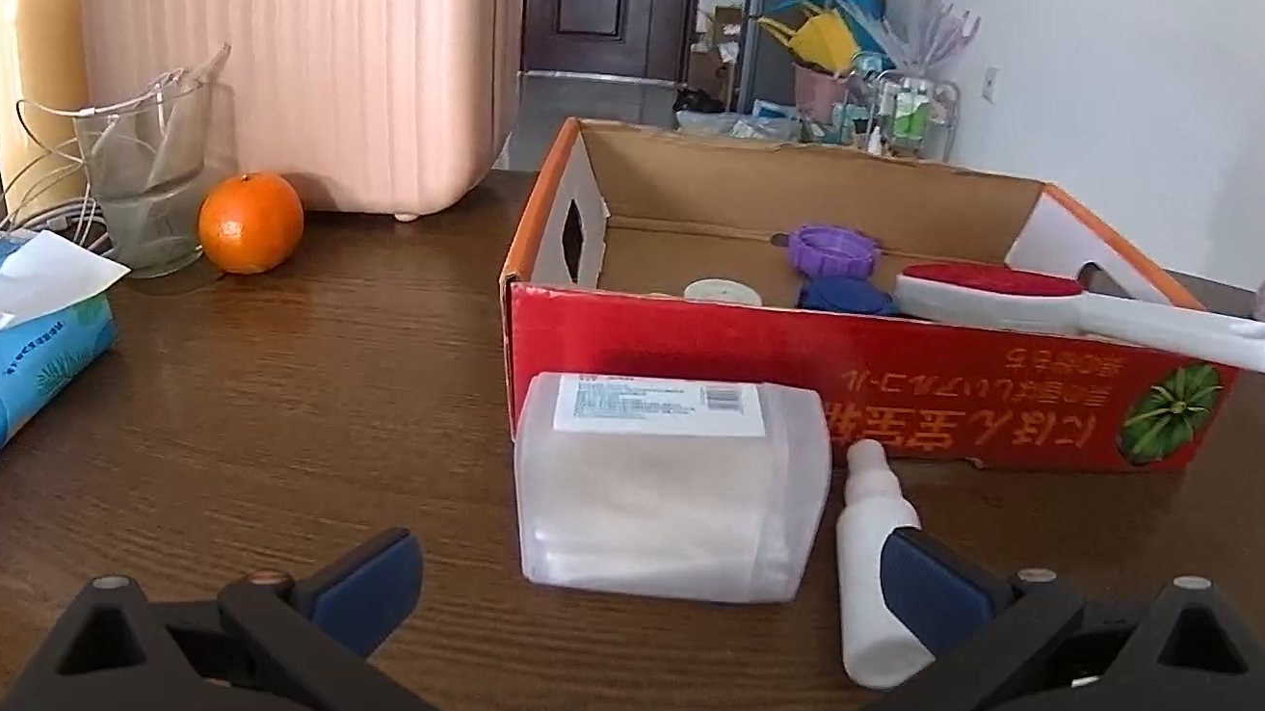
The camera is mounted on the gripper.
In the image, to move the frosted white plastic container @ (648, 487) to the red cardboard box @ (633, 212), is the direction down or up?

up

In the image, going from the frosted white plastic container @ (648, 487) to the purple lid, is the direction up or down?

up

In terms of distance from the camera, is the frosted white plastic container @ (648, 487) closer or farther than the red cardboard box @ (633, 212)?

closer

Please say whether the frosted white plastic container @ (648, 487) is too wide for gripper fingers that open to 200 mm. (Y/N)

N

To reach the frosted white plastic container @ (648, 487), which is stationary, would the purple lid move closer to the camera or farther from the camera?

closer

